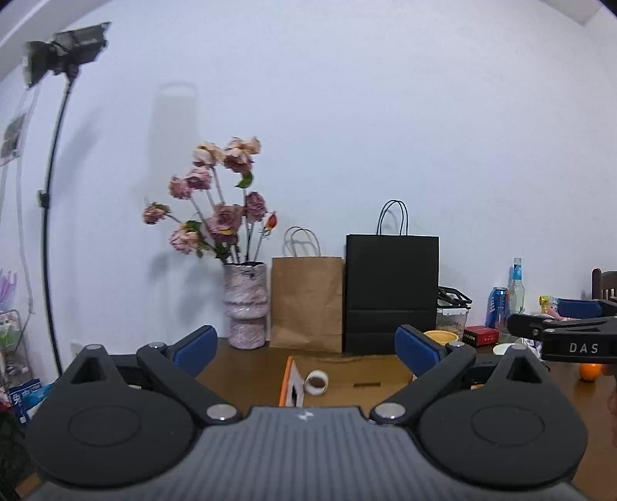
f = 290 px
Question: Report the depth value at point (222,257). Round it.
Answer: Around 0.76 meters.

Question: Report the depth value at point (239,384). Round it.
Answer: Around 0.56 meters.

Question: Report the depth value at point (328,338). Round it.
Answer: Around 0.78 meters.

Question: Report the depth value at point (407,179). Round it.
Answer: Around 0.83 meters.

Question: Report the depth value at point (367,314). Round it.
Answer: Around 0.75 meters.

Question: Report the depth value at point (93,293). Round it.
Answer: Around 0.93 meters.

